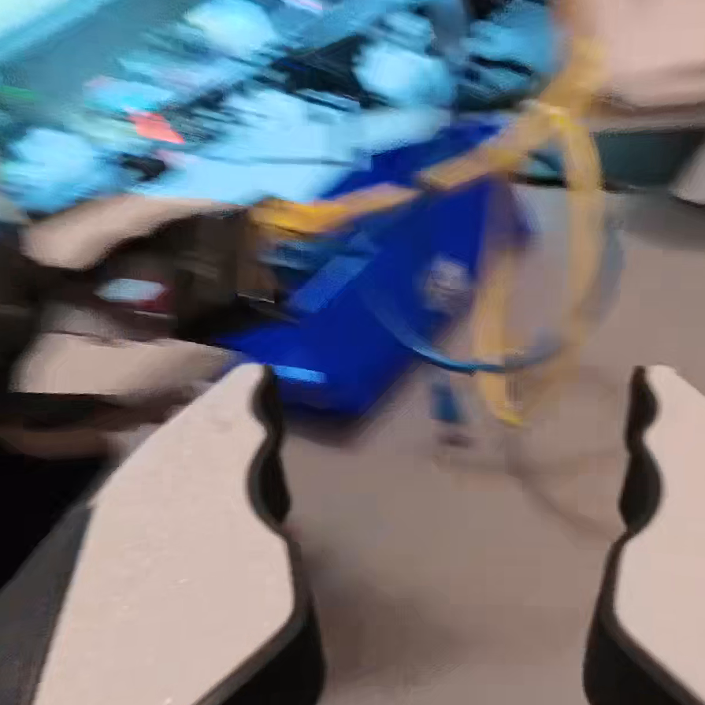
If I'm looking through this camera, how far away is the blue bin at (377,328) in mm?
About 487 millimetres.
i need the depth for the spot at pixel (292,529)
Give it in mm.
Somewhere near 85 millimetres.
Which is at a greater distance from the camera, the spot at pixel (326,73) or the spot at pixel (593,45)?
Farther: the spot at pixel (326,73)
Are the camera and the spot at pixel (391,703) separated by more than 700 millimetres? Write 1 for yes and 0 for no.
0
